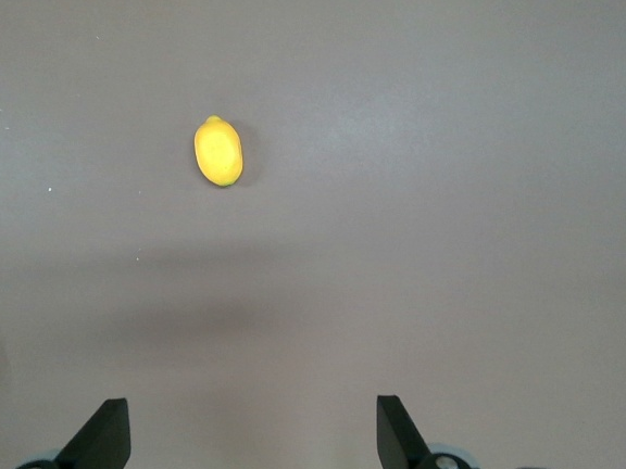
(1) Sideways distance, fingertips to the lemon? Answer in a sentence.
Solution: Measured sideways from the fingers, the position of the lemon is 6.7 centimeters to the left.
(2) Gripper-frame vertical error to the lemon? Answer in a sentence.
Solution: Aligning the fingers with the lemon, as seen in the wrist camera, takes a vertical move of 15.6 centimeters up.
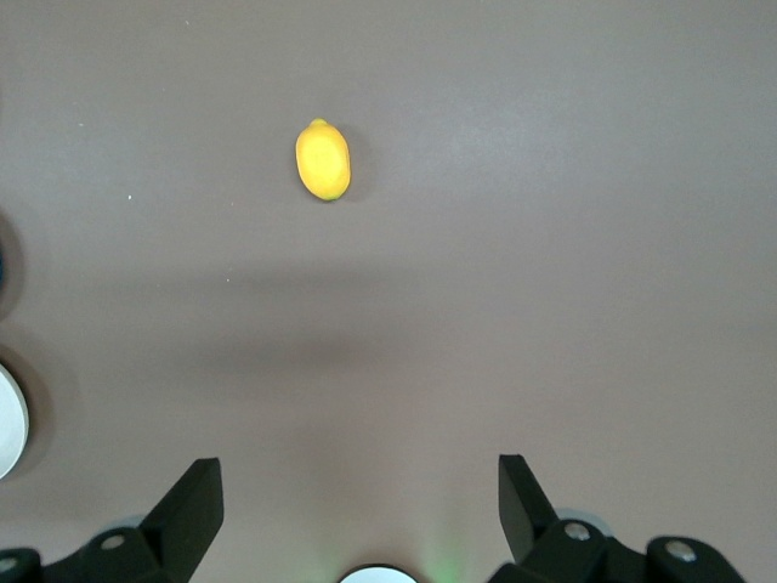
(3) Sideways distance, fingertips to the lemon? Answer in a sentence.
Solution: Measured sideways from the fingers, the position of the lemon is 6.2 centimeters to the left.
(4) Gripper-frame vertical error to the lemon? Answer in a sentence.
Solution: Aligning the fingers with the lemon, as seen in the wrist camera, takes a vertical move of 18.0 centimeters up.
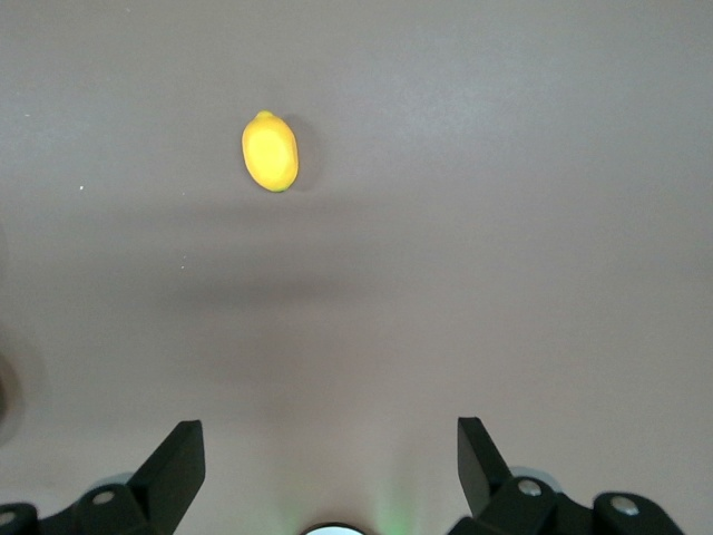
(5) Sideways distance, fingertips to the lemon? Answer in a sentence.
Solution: Measured sideways from the fingers, the position of the lemon is 8.6 centimeters to the left.
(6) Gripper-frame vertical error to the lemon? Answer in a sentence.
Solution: Aligning the fingers with the lemon, as seen in the wrist camera, takes a vertical move of 16.7 centimeters up.
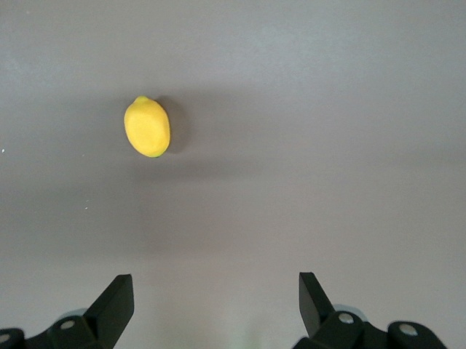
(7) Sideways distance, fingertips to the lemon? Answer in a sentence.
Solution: Measured sideways from the fingers, the position of the lemon is 11.1 centimeters to the left.
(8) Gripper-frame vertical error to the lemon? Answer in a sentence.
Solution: Aligning the fingers with the lemon, as seen in the wrist camera, takes a vertical move of 11.1 centimeters up.
